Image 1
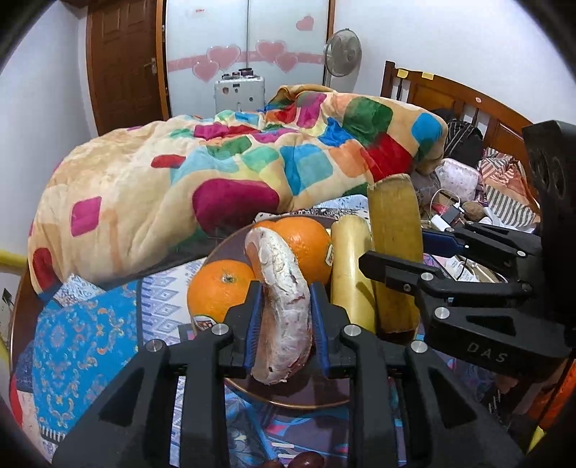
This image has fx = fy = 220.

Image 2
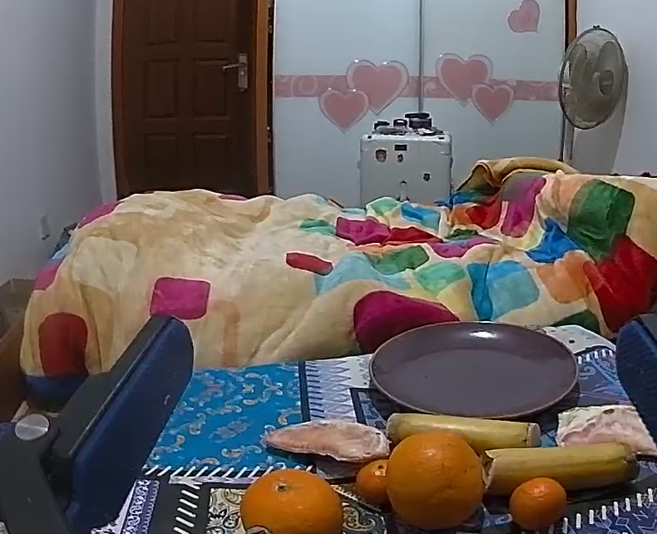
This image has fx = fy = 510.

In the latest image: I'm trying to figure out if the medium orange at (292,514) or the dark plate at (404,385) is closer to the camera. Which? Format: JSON {"answer": "medium orange"}
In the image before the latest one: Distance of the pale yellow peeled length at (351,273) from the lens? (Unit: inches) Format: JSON {"answer_in": 6.1}
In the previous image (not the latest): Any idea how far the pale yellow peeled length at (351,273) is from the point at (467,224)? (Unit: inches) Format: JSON {"answer_in": 4.2}
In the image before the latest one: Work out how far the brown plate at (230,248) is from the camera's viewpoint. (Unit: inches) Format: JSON {"answer_in": 8.4}
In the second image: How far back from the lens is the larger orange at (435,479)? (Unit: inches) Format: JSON {"answer_in": 11.1}
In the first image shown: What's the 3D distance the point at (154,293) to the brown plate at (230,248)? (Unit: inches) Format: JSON {"answer_in": 3.7}
